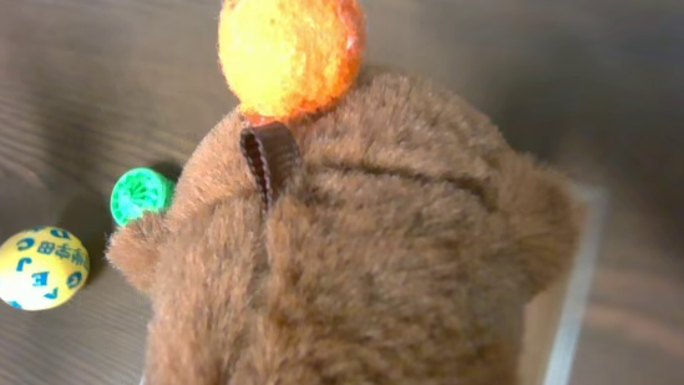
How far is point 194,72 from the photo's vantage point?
1.215 feet

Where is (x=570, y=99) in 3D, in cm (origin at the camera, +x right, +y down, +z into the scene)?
(16.2, -6.7, 28.8)

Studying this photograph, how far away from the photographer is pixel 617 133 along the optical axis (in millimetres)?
276

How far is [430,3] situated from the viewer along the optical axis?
329 mm

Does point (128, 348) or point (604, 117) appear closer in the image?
point (604, 117)

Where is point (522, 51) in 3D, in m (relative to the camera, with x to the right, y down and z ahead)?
(0.135, -0.105, 0.303)

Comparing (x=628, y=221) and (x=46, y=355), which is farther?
(x=46, y=355)

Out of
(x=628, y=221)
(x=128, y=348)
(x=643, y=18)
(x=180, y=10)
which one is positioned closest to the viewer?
(x=628, y=221)

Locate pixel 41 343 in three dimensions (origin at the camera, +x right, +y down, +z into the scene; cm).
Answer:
(-26.6, 13.4, 35.1)

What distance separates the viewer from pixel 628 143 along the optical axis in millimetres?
273

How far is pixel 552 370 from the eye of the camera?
257 millimetres

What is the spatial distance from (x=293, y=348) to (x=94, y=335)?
35.8 centimetres

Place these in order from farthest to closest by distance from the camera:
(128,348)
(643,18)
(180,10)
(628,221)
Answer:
(180,10), (128,348), (643,18), (628,221)

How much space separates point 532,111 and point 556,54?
0.047m

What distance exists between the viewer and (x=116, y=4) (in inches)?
16.23

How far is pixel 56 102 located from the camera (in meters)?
0.405

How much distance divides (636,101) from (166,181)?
1.173 feet

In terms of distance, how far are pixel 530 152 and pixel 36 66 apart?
0.489 meters

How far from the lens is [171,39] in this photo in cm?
38.5

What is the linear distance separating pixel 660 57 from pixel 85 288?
48.7cm

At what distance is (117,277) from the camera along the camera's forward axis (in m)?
0.347

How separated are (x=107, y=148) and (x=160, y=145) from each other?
5.8 centimetres

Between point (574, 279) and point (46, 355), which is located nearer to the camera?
point (574, 279)
